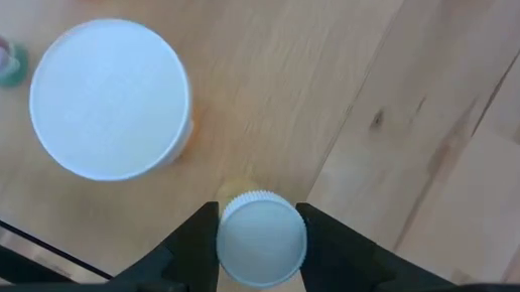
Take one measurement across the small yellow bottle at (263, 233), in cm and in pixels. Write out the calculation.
Actual size: about 2.4 cm
Opposite edges: (217, 234), (306, 233)
Size in pixels = sqrt((306 - 217)^2 + (234 - 233)^2) = 89 px
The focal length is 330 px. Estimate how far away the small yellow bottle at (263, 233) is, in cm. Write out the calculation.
Depth = focal length * actual size / size in pixels = 330 * 2.4 / 89 = 8.9 cm
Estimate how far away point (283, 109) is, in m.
0.15
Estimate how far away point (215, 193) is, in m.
0.15
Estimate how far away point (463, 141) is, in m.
0.30
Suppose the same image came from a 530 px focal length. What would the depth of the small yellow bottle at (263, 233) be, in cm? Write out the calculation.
Depth = focal length * actual size / size in pixels = 530 * 2.4 / 89 = 14.3 cm
